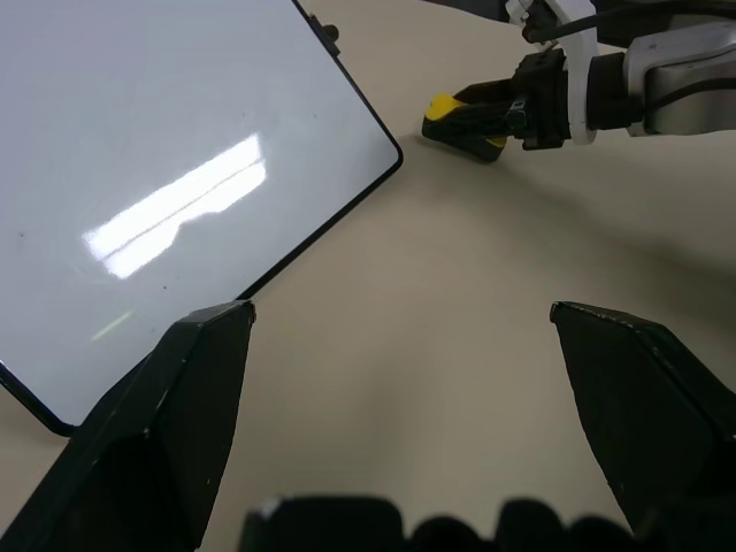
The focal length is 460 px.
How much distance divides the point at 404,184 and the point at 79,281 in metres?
0.232

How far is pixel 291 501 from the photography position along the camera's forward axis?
4.9 cm

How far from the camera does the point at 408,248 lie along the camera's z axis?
0.317 meters

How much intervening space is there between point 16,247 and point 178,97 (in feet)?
0.408

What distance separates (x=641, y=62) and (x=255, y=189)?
0.243 metres

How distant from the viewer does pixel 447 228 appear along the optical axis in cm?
33.4

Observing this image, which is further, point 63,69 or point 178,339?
point 63,69

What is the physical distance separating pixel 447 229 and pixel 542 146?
90 mm

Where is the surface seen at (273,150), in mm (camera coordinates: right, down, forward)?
(-62, -84, 298)

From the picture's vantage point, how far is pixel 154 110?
264 millimetres

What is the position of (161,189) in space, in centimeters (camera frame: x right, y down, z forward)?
(-11.6, -5.0, 25.5)

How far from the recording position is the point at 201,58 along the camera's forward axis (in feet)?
0.943

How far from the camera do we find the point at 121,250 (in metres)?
0.237

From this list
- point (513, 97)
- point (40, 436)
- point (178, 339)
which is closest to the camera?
point (178, 339)

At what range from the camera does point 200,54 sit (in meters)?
0.287

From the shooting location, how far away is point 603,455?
8.1cm

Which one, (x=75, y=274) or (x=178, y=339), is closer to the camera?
(x=178, y=339)

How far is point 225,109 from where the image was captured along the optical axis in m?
0.288

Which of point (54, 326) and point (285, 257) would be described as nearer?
point (54, 326)

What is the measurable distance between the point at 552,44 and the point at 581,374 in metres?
0.296

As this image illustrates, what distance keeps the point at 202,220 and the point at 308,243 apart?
6.6cm

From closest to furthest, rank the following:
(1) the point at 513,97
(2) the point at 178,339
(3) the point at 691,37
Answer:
(2) the point at 178,339 → (3) the point at 691,37 → (1) the point at 513,97

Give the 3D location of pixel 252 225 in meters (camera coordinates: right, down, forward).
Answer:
(-0.070, -0.031, 0.277)
